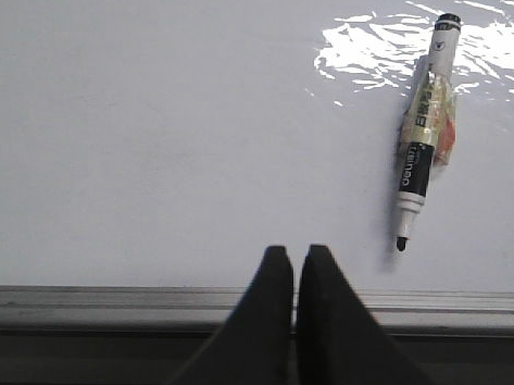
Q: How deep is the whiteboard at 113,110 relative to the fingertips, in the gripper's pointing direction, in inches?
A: Roughly 8 in
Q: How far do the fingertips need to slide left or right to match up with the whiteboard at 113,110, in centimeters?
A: Left: 10 cm
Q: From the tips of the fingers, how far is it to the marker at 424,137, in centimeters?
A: Roughly 18 cm
